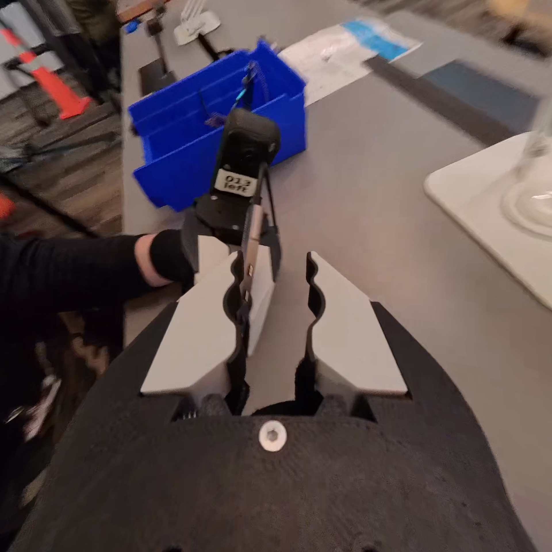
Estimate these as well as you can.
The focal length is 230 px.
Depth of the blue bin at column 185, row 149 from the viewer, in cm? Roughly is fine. 33 cm
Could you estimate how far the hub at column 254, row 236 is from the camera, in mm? 154 mm
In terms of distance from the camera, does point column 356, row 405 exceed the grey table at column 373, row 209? No
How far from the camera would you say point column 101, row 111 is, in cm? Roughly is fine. 256 cm
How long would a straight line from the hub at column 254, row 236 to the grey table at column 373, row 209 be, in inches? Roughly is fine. 9 in
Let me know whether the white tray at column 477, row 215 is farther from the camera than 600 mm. No
